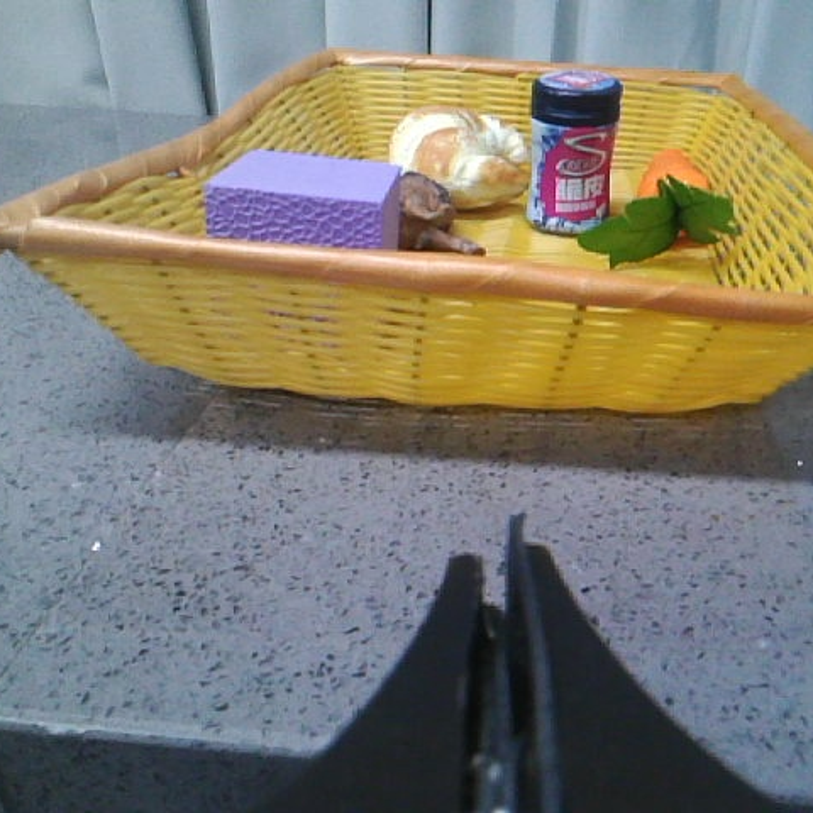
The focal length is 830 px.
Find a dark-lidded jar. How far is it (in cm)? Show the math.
Pixel: (576, 102)
Edges: (571, 233), (578, 69)
Span in pixels = √((578 − 571)² + (233 − 69)²) = 164 px
Physical span ≈ 8.5 cm
Distance = focal length × physical span / span in pixels = 830 × 8.5 / 164 = 43.0 cm
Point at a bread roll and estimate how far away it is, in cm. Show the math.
Pixel: (466, 151)
Edges: (409, 114), (520, 192)
Span in pixels = √((520 − 409)² + (192 − 114)²) = 136 px
Physical span ≈ 8.0 cm
Distance = focal length × physical span / span in pixels = 830 × 8.0 / 136 = 48.8 cm
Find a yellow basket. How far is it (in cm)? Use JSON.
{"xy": [530, 322], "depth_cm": 24.2}
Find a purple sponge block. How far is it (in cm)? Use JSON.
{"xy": [275, 195], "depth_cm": 28.1}
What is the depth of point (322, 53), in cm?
55.0
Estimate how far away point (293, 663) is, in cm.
20.0
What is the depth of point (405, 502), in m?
0.256
